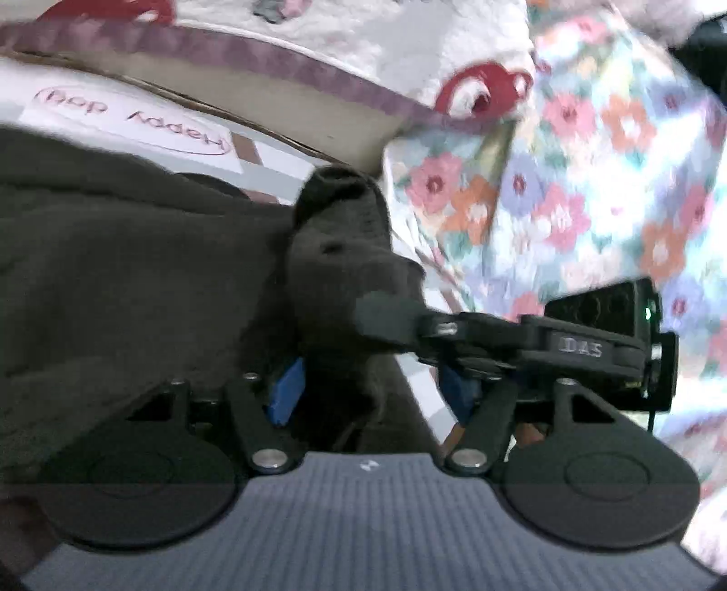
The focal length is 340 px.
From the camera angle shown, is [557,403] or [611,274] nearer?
[557,403]

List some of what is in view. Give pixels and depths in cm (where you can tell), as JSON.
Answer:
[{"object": "striped bed cover", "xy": [253, 154], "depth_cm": 45.7}, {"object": "floral quilt", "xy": [590, 182], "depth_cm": 68.4}, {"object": "dark knitted sweater", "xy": [136, 282]}]

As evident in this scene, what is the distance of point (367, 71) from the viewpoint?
49.1 centimetres

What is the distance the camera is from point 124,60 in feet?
0.92

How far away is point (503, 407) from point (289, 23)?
19.99 inches

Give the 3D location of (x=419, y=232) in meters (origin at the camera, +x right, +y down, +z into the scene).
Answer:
(0.120, -0.110, 0.755)

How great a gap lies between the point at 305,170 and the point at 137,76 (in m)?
0.32

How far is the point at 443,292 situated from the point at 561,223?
0.36 m

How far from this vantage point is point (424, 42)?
1.587 feet

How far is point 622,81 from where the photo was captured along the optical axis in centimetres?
61.6

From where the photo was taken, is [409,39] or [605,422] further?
[409,39]

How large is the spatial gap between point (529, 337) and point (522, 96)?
2.407ft

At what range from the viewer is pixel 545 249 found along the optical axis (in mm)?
738

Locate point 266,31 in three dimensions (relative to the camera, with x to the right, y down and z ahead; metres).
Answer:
(-0.138, -0.344, 0.361)

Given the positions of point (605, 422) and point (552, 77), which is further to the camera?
point (552, 77)

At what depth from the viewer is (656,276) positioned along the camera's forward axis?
56.9 cm

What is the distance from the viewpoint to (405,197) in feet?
2.60

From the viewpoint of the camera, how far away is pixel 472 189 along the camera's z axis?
0.82 meters
